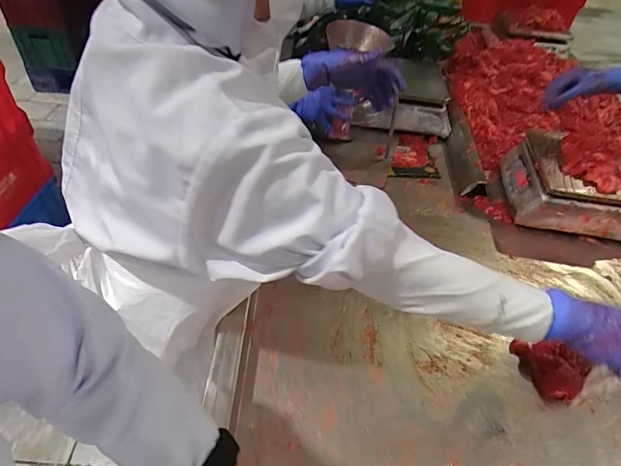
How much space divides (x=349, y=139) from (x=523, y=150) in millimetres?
396

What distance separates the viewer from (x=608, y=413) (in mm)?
601

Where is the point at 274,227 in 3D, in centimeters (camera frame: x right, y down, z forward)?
(-3.6, -0.5, 39.8)

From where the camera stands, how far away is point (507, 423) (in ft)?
1.900

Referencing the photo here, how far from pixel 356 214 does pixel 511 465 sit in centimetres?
41.6

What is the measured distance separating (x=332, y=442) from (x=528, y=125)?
936 mm

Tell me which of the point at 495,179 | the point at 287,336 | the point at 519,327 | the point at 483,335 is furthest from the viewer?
the point at 495,179

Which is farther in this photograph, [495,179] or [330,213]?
[495,179]

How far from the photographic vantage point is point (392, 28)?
1.065 metres

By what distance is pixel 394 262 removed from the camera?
0.409m

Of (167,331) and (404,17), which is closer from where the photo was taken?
(167,331)

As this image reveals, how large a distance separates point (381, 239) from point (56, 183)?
1881 mm

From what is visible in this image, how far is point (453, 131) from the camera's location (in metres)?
1.044

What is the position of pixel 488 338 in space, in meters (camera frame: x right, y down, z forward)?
(0.293, 0.175, 0.673)

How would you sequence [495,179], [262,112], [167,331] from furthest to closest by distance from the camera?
[495,179] > [167,331] > [262,112]

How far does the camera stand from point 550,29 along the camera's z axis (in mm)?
1367

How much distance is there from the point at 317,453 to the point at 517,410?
11.96 inches

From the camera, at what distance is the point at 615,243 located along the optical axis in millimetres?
842

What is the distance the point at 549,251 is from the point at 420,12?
29.57 inches

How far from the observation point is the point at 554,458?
0.553m

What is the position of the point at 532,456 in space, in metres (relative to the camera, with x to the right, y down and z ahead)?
(0.300, 0.302, 0.553)

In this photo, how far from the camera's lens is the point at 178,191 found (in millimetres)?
381

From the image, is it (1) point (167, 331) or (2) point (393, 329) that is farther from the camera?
(2) point (393, 329)
